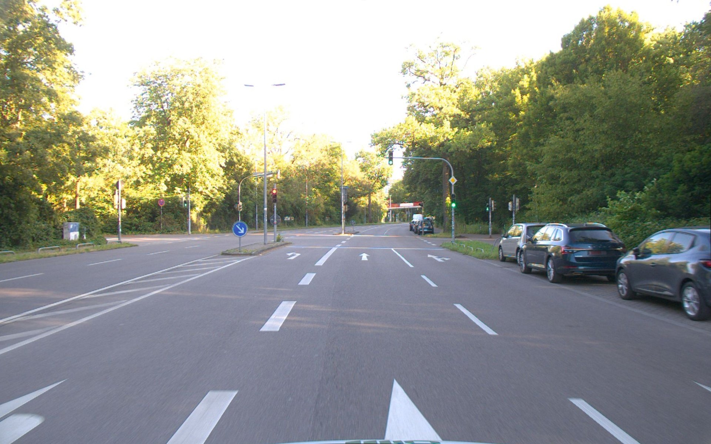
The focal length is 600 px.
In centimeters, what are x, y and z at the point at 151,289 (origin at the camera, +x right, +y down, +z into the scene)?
(-454, 148, 1297)

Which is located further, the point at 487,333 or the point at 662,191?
the point at 662,191

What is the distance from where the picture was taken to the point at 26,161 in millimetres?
25181

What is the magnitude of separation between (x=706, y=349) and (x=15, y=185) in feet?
102

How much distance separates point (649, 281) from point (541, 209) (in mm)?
20716

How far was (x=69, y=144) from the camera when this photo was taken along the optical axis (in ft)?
97.9

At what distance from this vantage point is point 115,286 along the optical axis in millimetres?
13495

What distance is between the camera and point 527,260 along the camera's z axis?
18.4 metres

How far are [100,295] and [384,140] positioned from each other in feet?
158

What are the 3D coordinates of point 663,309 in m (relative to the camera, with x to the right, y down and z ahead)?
(5.42, 1.57, 10.72)

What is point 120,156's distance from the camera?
3990 cm

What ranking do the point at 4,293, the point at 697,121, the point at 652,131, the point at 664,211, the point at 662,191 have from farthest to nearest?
the point at 697,121 > the point at 652,131 > the point at 662,191 > the point at 664,211 > the point at 4,293

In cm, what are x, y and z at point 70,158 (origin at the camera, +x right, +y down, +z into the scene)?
(-1528, -299, 3145)

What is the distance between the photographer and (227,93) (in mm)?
55442

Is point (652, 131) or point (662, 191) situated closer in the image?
point (662, 191)

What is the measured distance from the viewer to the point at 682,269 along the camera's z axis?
33.2ft

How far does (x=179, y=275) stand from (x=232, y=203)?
2127 inches

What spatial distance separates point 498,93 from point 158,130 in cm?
3760

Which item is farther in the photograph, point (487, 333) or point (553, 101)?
point (553, 101)

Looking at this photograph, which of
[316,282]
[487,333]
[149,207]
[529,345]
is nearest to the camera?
[529,345]

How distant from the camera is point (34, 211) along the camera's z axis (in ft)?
98.2

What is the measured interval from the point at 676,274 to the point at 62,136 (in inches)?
990

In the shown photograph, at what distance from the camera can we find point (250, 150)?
7711cm
